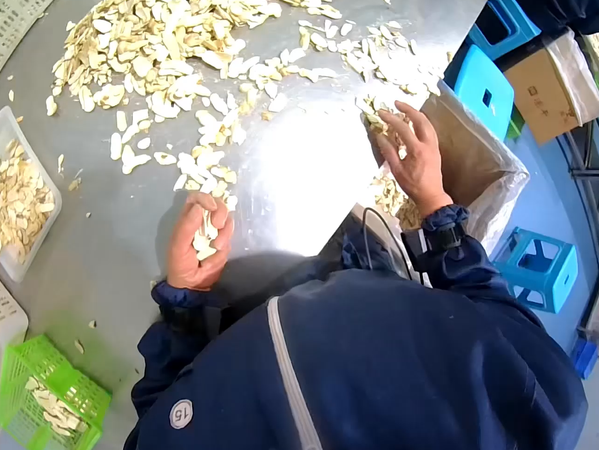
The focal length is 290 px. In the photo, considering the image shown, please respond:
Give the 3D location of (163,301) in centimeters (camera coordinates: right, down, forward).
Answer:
(-17.9, 10.1, 33.9)

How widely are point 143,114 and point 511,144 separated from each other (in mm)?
1900

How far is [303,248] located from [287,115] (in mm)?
197

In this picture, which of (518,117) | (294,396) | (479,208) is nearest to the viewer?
(294,396)

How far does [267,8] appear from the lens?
14.45 inches

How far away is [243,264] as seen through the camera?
40.7cm

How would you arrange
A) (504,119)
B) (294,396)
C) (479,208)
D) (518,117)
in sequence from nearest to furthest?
(294,396) < (479,208) < (504,119) < (518,117)

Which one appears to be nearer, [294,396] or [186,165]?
[294,396]

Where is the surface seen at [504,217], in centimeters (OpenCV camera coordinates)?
(48.9, -1.6, 55.7)

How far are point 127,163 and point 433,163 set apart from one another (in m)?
0.46

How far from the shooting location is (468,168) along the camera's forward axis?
72.4 cm

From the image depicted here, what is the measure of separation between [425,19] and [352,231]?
0.47m

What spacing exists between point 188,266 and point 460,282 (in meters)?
0.36

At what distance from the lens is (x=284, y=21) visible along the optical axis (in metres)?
0.38

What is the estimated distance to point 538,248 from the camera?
1332 mm

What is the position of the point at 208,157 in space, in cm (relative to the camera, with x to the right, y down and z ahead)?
(-12.6, -9.4, 37.8)

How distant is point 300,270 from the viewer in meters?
0.40

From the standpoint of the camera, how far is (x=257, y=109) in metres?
0.39

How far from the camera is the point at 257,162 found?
0.40 meters

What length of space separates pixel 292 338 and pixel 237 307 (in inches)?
6.22

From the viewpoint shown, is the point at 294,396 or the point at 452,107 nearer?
the point at 294,396

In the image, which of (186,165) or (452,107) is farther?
(452,107)

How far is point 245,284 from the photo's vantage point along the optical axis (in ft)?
1.32
